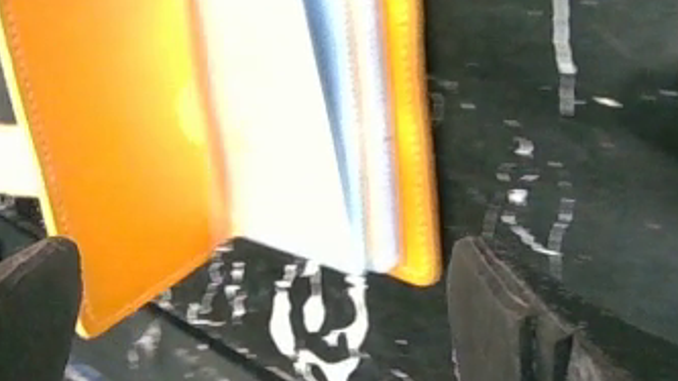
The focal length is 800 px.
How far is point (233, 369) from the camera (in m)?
0.33
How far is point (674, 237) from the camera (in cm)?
18.5
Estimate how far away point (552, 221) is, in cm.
20.5
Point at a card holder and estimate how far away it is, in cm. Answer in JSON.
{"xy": [220, 86], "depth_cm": 24.7}
